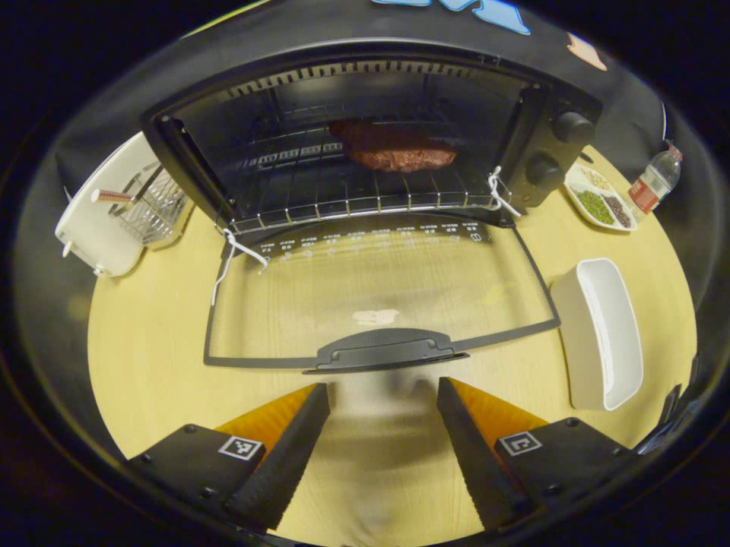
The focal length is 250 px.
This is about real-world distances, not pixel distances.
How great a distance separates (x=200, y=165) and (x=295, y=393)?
19.4cm

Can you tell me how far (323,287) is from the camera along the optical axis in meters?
0.198

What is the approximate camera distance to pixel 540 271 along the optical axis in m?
0.189

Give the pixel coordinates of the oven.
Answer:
[376,137]

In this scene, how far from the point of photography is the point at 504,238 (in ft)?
0.677

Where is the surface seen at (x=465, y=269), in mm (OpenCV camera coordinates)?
(86, -4, 195)

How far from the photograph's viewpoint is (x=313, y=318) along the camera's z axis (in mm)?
186

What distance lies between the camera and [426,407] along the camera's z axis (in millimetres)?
146

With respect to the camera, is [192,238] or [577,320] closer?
[577,320]

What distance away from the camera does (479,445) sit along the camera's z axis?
0.063 meters

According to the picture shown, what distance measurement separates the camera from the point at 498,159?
0.503ft

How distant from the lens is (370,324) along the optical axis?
0.179 metres

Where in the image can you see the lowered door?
(376, 282)

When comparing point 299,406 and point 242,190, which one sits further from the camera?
point 242,190

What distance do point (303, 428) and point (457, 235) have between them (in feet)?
0.680

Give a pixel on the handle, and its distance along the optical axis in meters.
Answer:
(387, 353), 0.162 meters

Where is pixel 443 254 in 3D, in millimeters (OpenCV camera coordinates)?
(68, -19, 203)

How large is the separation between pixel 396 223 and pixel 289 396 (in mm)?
185

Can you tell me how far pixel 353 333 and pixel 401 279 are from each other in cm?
6.3

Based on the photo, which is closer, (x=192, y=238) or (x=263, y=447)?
(x=263, y=447)
